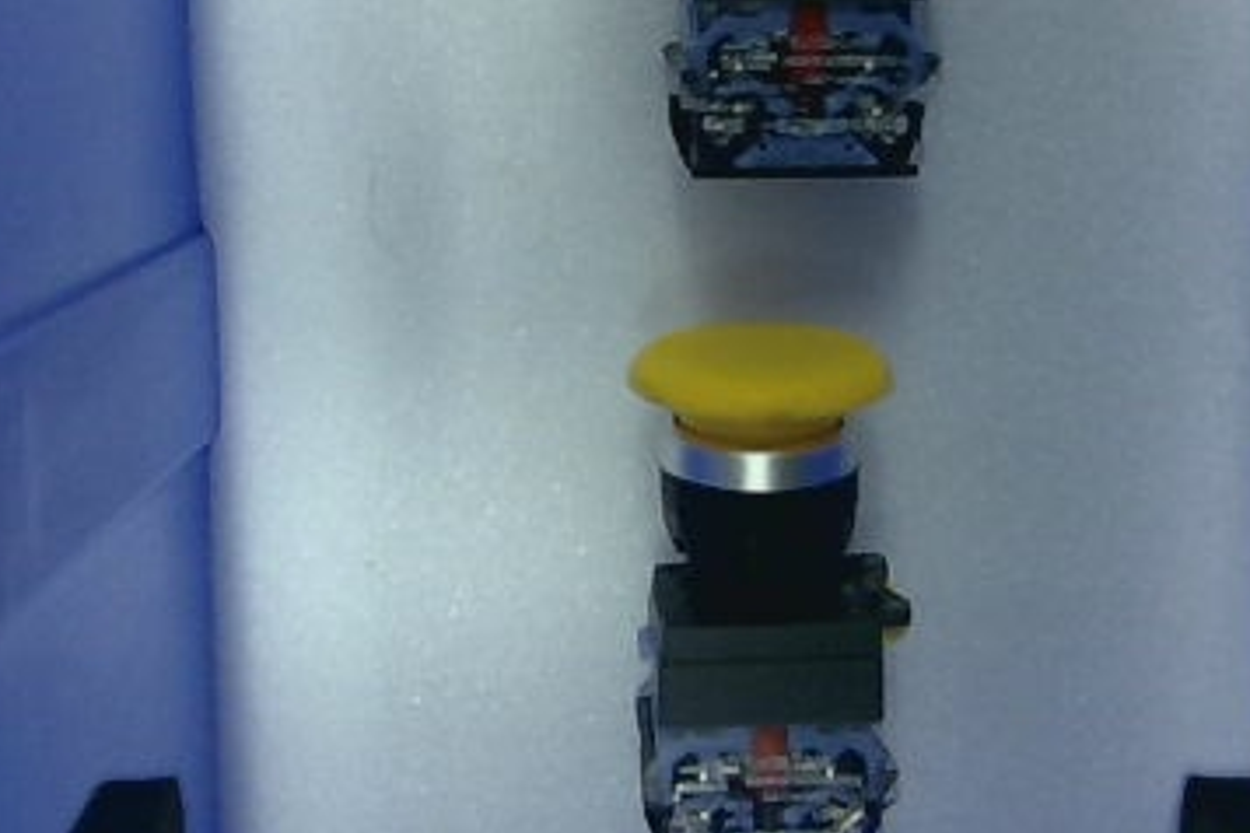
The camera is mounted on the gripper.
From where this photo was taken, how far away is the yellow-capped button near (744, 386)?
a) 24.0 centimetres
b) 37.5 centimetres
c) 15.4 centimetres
a) 24.0 centimetres
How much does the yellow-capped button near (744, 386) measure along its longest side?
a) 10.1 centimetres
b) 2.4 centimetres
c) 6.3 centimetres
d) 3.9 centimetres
d) 3.9 centimetres
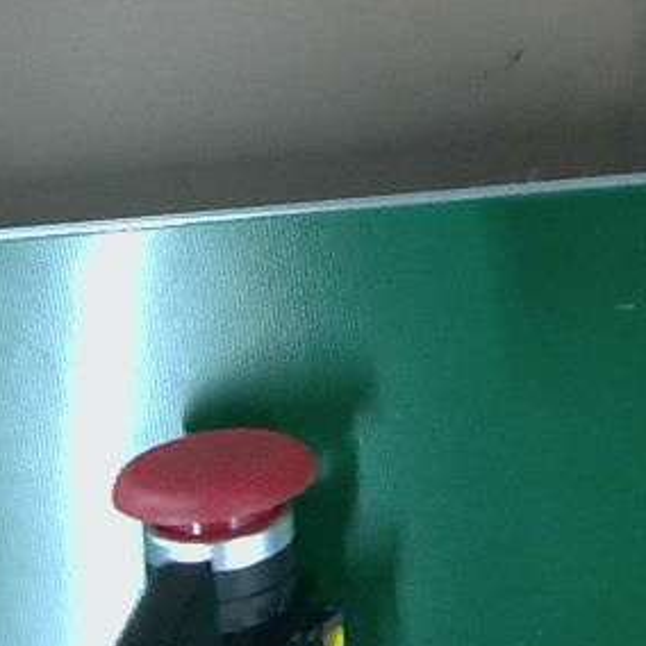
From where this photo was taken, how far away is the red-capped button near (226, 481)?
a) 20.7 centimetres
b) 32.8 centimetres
a) 20.7 centimetres
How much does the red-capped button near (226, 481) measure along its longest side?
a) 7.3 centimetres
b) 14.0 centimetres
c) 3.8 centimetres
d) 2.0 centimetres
c) 3.8 centimetres
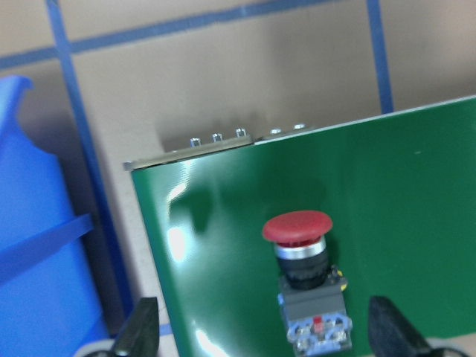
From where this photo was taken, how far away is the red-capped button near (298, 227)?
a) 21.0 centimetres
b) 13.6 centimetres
a) 21.0 centimetres
